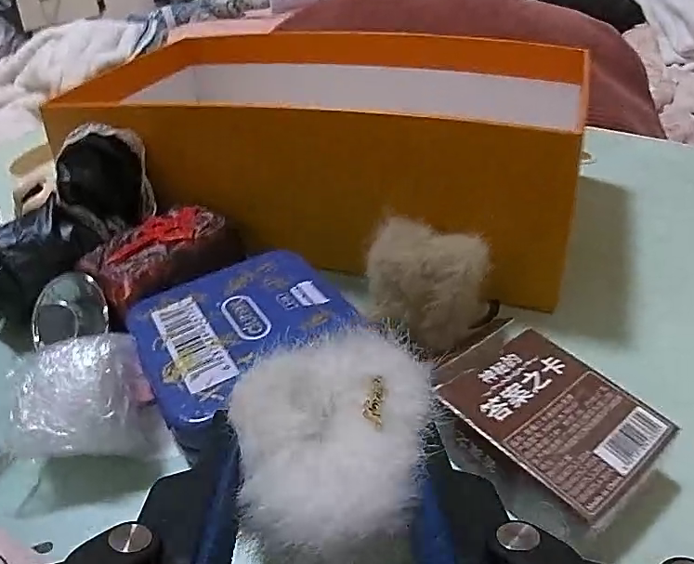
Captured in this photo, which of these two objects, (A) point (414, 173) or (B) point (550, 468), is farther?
(A) point (414, 173)

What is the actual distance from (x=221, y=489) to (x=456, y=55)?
26.6 centimetres

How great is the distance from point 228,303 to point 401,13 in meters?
0.34

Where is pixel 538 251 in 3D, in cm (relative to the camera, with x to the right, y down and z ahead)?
(6.8, -1.1, 19.4)

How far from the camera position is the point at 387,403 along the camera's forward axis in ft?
0.36

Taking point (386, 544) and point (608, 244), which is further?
point (608, 244)

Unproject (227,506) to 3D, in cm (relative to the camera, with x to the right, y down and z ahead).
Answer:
(-2.0, 3.8, 8.9)

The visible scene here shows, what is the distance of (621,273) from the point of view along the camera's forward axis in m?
0.22

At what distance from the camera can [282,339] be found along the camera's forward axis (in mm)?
166

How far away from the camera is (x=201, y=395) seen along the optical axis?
149 mm

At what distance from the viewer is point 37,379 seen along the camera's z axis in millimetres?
150

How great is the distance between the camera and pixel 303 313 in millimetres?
174

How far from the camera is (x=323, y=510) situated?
0.09 metres

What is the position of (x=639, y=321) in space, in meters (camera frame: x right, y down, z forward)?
(0.111, 0.015, 0.195)

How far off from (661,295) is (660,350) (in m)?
0.03

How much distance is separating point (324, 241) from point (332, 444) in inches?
5.29

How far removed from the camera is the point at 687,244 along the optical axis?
23.0 centimetres

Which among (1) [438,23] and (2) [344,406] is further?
(1) [438,23]

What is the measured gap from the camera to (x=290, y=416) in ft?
0.35

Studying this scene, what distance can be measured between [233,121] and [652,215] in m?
0.20

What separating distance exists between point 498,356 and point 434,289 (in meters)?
0.03

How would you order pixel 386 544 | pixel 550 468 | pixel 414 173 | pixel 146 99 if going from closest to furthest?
1. pixel 386 544
2. pixel 550 468
3. pixel 414 173
4. pixel 146 99

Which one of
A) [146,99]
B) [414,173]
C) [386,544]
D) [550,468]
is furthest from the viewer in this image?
[146,99]
